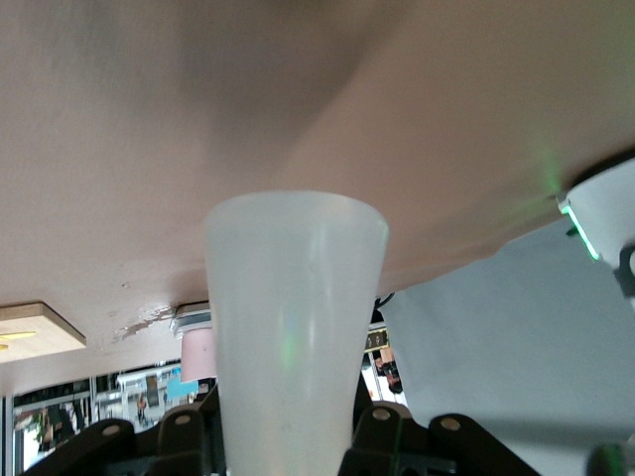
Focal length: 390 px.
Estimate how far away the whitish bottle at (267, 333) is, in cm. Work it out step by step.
True size ≈ 5.7 cm
Endpoints: (214, 333), (366, 333)
Size in pixels = 366 - 214 = 152 px
Distance from the camera = focal length × true size / size in pixels = 390 × 5.7 / 152 = 14.6 cm
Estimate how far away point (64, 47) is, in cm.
14.6
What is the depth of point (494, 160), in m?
0.352
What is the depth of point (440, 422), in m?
0.108
